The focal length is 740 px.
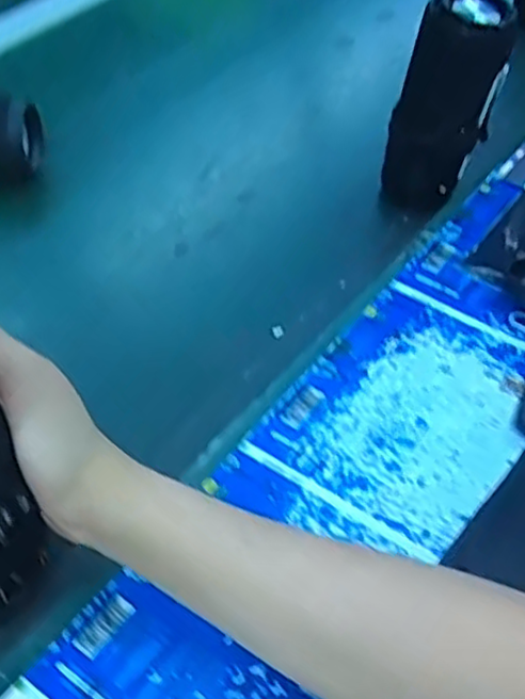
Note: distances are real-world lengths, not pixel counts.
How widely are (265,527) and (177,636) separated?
0.089 meters

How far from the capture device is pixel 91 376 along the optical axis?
55.0 centimetres

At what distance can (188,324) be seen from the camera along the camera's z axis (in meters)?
0.531

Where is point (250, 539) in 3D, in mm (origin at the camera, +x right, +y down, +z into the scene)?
(-5, 79, 305)

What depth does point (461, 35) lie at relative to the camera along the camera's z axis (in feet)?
1.661

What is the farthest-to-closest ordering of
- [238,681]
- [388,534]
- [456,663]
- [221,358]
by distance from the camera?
1. [221,358]
2. [388,534]
3. [238,681]
4. [456,663]

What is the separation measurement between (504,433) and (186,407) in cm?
20.2

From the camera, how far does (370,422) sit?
45.3cm

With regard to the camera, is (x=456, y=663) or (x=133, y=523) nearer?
(x=456, y=663)

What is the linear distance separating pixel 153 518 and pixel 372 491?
15.8 cm

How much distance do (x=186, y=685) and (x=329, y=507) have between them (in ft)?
0.411

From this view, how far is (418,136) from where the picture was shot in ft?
1.817

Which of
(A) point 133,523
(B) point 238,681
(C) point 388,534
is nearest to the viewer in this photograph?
(A) point 133,523

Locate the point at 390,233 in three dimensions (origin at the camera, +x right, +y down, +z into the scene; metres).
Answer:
(0.098, -0.088, 0.594)

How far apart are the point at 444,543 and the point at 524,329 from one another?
176mm

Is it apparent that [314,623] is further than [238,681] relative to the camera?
No

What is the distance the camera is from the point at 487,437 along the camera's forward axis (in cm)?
45.0

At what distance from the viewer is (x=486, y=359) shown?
0.494 meters

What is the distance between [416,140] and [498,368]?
7.04 inches

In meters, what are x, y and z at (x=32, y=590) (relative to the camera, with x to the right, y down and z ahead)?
(-0.124, 0.131, 0.386)

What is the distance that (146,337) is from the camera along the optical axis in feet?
1.786

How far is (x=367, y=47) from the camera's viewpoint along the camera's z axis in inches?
31.50
